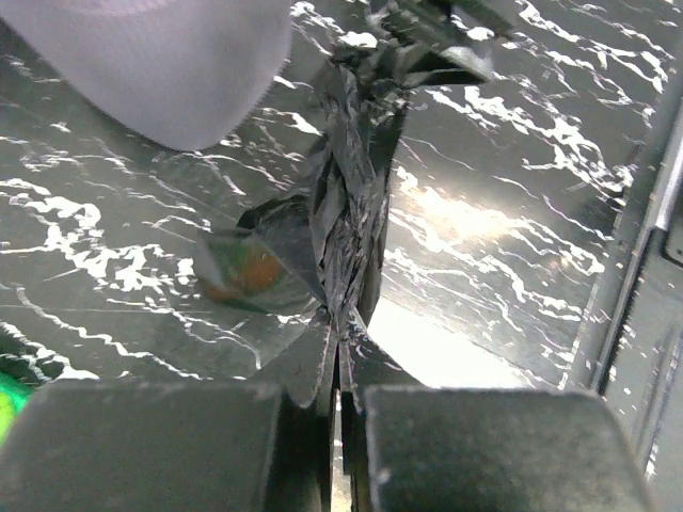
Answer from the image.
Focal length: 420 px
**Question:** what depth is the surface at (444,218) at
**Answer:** 44.0 cm

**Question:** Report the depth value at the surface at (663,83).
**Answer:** 50.7 cm

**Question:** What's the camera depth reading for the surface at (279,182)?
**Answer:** 43.0 cm

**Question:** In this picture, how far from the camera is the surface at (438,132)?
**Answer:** 46.0 cm

